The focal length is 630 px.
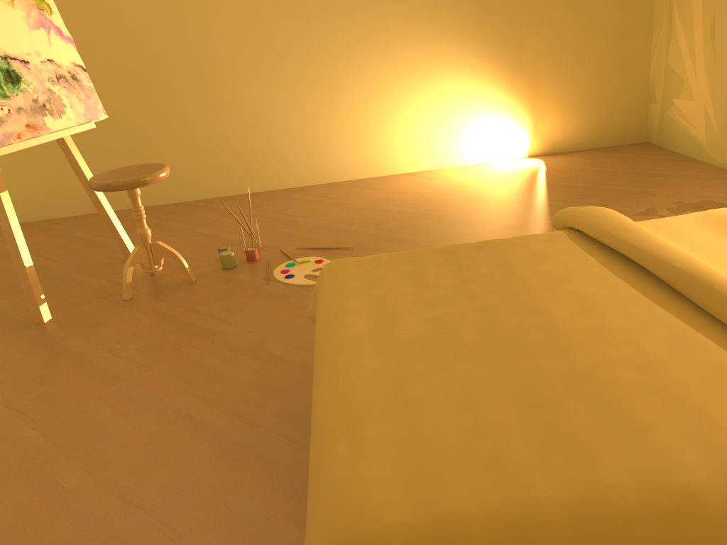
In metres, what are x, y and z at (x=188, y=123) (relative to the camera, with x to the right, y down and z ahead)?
(-1.21, -1.04, 4.36)

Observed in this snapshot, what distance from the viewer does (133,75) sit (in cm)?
423

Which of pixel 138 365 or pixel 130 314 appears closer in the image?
pixel 138 365

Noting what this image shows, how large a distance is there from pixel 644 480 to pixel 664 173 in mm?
3366

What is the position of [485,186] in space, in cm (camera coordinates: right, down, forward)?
(77, -54, 396)

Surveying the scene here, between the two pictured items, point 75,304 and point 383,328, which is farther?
point 75,304

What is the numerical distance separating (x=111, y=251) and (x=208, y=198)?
1086 mm

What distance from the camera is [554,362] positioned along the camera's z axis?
1151 millimetres

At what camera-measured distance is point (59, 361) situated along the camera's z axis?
236 cm

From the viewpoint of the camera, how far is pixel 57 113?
299 centimetres

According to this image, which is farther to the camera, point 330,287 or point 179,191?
point 179,191

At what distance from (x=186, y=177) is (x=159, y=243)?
1.70m

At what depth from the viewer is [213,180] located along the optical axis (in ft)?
14.8

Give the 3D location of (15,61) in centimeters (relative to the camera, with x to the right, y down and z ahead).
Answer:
(-156, -95, 282)

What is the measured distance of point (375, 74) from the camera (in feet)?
14.2

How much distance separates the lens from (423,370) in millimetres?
1175

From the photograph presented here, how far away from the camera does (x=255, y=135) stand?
14.5ft

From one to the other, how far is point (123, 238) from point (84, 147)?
141cm

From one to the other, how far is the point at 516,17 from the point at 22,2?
2.96 metres

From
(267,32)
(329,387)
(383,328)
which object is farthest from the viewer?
(267,32)

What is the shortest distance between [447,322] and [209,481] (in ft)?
2.51

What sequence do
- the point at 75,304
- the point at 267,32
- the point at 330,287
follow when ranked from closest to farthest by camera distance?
the point at 330,287, the point at 75,304, the point at 267,32

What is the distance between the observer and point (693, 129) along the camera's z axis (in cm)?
398
